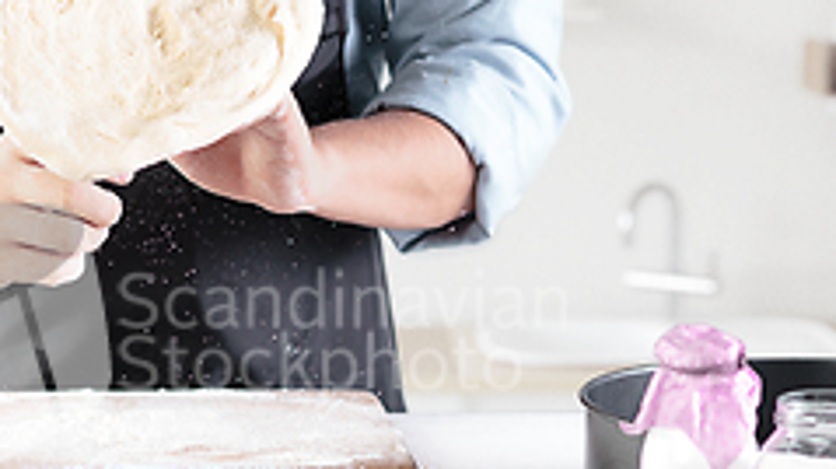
Between the point at (194, 362) and the point at (669, 414), the nearer to the camera turns out to be the point at (669, 414).
The depth of the purple fabric cover is 1.7 meters.
The vector from the purple fabric cover at (701, 393) to the point at (194, 362) has a length of 0.8 meters.
From the camera's viewpoint, the closer of the point at (526, 82) and the point at (82, 47) is the point at (82, 47).
The distance from the point at (526, 82) to the point at (82, 47) is 0.6 meters.
